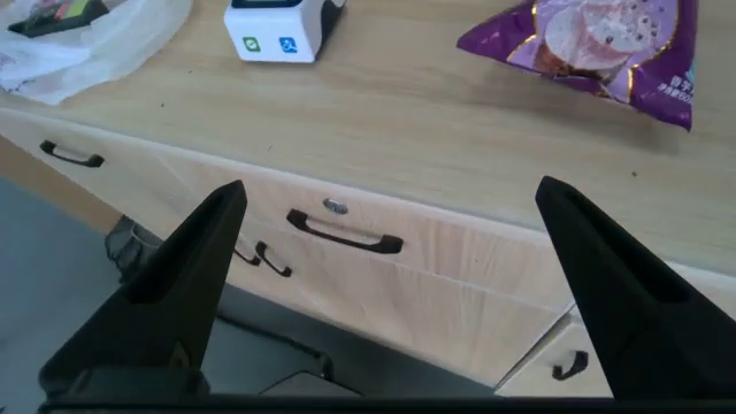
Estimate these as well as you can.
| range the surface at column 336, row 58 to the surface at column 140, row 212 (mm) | 566 |
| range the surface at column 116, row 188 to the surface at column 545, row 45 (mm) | 682 |
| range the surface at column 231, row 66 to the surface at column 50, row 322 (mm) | 1553 |
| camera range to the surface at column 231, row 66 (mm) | 427 |
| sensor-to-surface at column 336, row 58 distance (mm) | 403 |
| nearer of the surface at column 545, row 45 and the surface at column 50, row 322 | surface at column 545, row 45 |
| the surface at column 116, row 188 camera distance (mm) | 648 |
